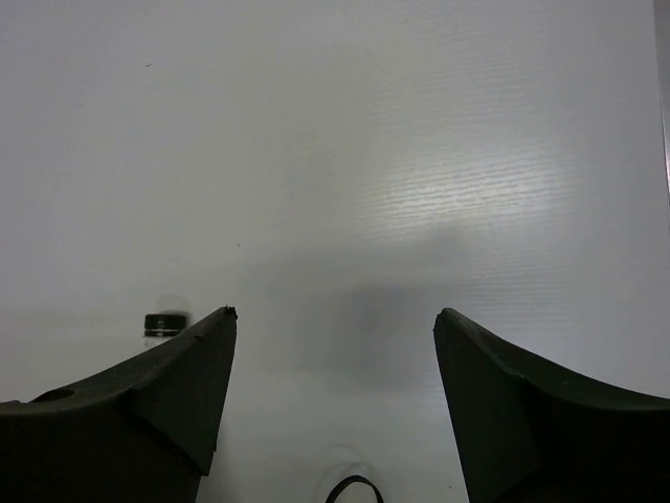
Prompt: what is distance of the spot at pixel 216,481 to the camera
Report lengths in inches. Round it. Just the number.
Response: 14

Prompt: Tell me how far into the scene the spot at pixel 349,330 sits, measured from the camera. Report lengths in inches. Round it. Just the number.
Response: 13

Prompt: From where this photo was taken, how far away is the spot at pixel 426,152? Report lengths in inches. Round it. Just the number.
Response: 12

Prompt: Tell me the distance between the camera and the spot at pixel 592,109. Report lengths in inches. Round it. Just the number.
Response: 11

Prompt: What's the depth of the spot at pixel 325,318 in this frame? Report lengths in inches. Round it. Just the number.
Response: 13

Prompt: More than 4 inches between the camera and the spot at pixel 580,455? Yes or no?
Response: no

